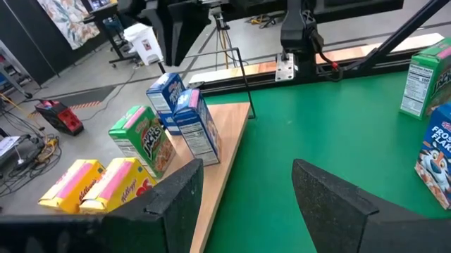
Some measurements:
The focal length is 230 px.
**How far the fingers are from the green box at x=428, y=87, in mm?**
433 millimetres.

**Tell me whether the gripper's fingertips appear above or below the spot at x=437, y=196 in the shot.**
Above.

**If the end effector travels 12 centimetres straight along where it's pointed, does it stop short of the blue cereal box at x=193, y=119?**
Yes.

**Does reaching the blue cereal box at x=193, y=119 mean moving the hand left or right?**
Left.

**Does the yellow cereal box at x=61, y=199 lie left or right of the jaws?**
Left.

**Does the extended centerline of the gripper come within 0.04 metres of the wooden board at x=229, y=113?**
No.

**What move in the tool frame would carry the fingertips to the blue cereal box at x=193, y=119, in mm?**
Left by 64 millimetres, then down by 51 millimetres, then forward by 241 millimetres.

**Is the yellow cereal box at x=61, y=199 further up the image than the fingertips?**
No.

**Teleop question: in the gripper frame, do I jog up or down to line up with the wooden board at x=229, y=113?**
Down.

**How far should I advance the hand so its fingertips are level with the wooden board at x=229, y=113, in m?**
0.416 metres.

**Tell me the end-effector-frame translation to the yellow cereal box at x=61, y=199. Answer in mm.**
Left by 209 millimetres, then down by 117 millimetres, then forward by 128 millimetres.

